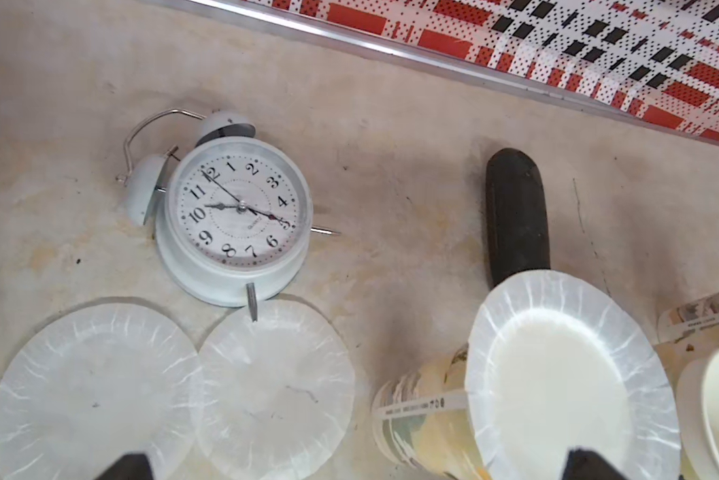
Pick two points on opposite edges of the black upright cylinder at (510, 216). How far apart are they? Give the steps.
Physical size ≈ 6.3 cm
Edges: (483, 218), (547, 214)
Apparent size = √((547 - 483)² + (218 - 214)²) = 64 px
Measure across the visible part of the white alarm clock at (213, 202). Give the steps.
Physical size ≈ 11.0 cm
Edges: (160, 256), (271, 145)
Apparent size = √((271 - 160)² + (256 - 145)²) = 157 px
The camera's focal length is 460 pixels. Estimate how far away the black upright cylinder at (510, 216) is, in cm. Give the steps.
Distance from the camera = focal length × physical size / apparent size = 460 × 6.3 / 64 = 45.3 cm
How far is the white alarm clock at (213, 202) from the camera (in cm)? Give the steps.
Distance from the camera = focal length × physical size / apparent size = 460 × 11.0 / 157 = 32.2 cm
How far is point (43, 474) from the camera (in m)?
0.27
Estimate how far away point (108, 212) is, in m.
0.34
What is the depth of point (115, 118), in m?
0.37
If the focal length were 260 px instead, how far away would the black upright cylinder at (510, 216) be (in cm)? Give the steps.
Distance from the camera = focal length × physical size / apparent size = 260 × 6.3 / 64 = 25.6 cm
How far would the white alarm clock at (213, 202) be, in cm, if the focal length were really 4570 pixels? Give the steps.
Distance from the camera = focal length × physical size / apparent size = 4570 × 11.0 / 157 = 320.2 cm
